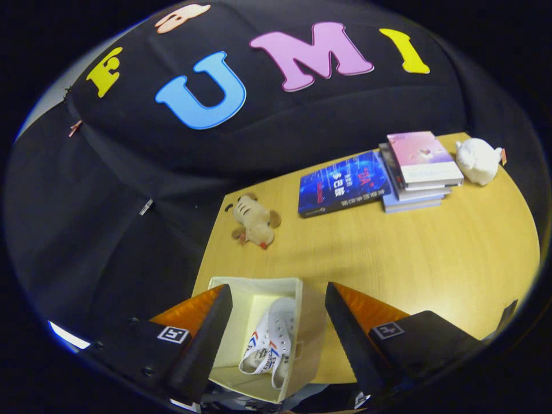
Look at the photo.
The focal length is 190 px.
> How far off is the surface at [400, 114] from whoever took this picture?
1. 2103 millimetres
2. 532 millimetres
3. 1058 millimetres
2. 532 millimetres
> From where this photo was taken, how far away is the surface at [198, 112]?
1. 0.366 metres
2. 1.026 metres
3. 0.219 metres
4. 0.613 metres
4. 0.613 metres
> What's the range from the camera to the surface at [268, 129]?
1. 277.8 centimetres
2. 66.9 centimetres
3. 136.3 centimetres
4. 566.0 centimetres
2. 66.9 centimetres
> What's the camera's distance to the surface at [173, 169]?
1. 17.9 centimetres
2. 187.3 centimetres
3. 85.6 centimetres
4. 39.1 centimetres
3. 85.6 centimetres
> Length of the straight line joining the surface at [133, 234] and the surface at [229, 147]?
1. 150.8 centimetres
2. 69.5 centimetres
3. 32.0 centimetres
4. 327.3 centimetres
2. 69.5 centimetres
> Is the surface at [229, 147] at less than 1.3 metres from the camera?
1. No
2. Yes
2. Yes
